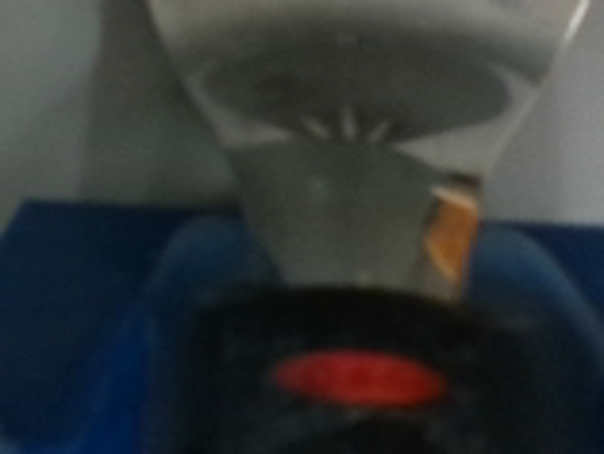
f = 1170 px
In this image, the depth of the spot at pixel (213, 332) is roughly 3 in.
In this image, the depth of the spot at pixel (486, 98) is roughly 4 in.
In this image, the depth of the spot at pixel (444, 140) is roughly 4 in.
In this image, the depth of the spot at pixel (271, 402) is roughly 3 in.
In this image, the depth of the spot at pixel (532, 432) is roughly 3 in.
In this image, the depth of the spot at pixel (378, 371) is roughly 3 in.
